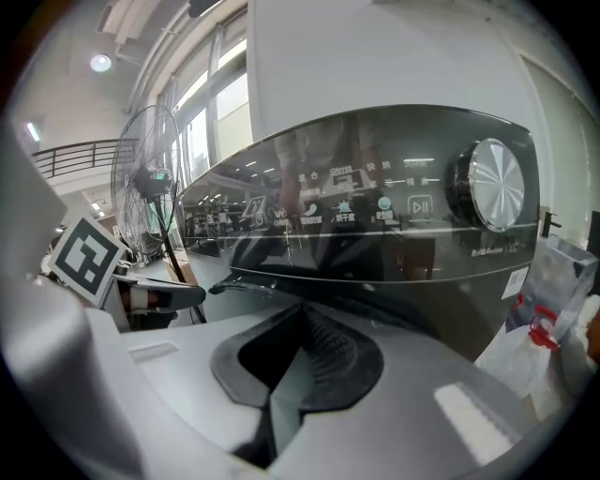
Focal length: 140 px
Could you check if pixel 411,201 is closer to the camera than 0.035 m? nope
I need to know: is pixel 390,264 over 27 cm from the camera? nope
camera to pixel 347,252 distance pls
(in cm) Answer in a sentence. Pixel 347,252 is at a depth of 12.3 cm.
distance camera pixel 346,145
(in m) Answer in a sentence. Seen from the camera, pixel 346,145 lies at a depth of 0.091 m.
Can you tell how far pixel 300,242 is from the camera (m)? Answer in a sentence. Measured from the camera, pixel 300,242 is 0.127 m away.
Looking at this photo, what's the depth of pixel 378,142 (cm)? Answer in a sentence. The range from the camera to pixel 378,142 is 8.2 cm.
